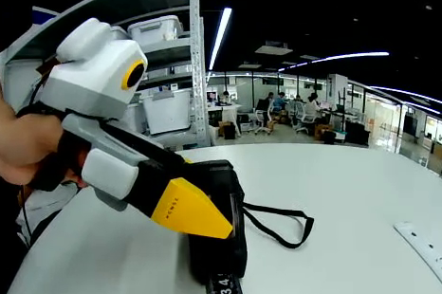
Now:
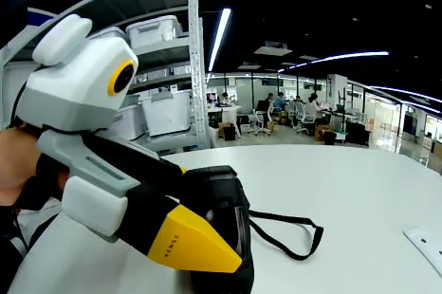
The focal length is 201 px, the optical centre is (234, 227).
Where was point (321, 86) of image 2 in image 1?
[321, 86]
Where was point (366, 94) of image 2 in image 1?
[366, 94]
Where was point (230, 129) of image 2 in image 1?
[230, 128]
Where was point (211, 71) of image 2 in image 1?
[211, 70]
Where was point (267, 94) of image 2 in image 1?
[267, 93]
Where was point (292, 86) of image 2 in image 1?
[292, 86]
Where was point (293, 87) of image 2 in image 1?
[293, 87]
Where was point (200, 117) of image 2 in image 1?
[200, 115]
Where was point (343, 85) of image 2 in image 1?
[344, 85]
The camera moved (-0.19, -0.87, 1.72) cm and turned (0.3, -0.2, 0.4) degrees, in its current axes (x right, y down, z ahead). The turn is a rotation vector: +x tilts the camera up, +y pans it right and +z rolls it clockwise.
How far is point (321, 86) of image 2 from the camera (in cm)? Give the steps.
Same point in image 1: (321, 86)
Lens distortion: too large to triangulate
Estimated depth ≈ 460.8 cm
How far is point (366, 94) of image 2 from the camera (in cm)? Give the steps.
Same point in image 1: (366, 94)
Lens distortion: too large to triangulate
Estimated depth ≈ 413.6 cm
